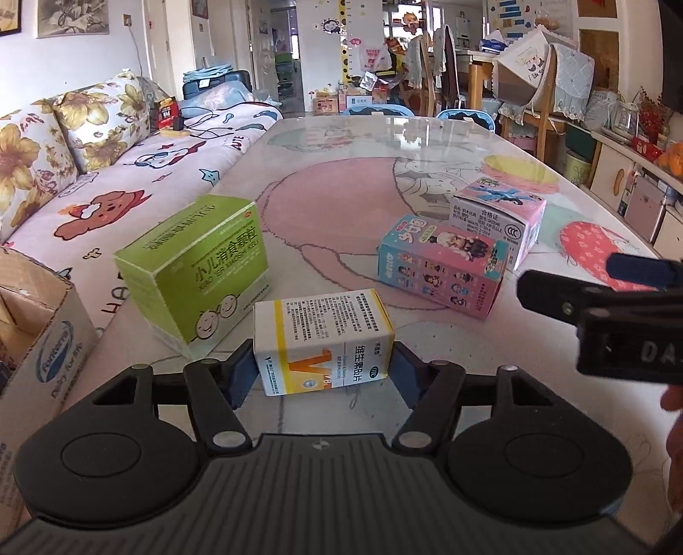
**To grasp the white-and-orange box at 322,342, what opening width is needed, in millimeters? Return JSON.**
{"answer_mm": 54}

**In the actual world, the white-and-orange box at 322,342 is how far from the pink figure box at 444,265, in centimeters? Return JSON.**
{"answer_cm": 9.3}

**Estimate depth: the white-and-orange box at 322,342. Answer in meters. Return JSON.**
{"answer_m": 0.118}

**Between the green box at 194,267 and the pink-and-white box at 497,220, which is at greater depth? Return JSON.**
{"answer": "pink-and-white box"}

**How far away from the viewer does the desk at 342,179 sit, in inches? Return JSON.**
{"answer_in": 14.8}

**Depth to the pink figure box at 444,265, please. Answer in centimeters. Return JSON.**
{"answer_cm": 17.2}

